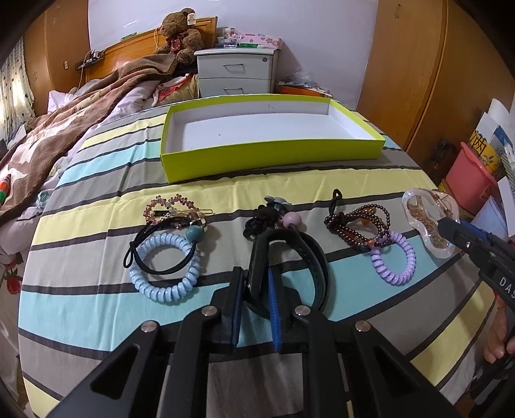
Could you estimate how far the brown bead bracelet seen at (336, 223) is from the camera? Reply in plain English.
Close to 15.1 cm.

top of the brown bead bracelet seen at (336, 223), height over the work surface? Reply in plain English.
It reaches 1.6 cm.

